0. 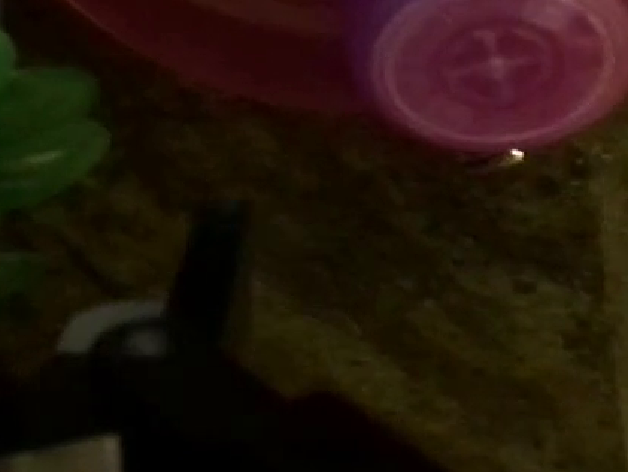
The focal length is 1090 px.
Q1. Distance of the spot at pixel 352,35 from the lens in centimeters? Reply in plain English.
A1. It's roughly 19.7 centimeters from the lens.

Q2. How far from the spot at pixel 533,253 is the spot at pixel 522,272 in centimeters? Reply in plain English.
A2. Estimated: 1.3 centimeters.

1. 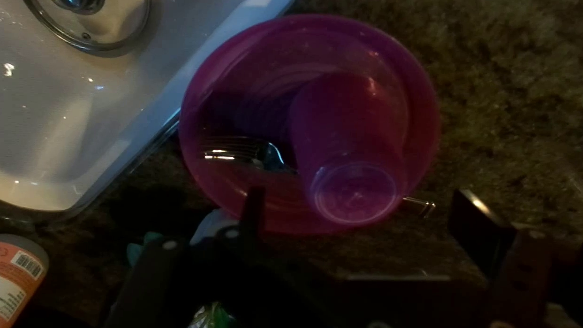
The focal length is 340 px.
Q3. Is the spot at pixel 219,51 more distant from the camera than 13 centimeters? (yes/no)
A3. yes

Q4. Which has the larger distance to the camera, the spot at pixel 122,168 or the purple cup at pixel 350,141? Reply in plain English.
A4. the spot at pixel 122,168

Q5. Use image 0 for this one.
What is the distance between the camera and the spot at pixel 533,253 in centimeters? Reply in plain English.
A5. Close to 39.7 centimeters.

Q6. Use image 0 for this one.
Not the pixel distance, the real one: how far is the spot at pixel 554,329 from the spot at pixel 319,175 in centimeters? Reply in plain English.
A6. About 12.9 centimeters.

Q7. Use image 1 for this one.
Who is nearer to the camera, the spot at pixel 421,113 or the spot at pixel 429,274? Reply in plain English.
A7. Looks like the spot at pixel 421,113.

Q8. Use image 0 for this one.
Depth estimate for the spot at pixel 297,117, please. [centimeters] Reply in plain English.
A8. Roughly 34.5 centimeters.

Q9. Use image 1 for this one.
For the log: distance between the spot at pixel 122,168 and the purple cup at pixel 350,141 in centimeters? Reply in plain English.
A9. Just about 21.7 centimeters.

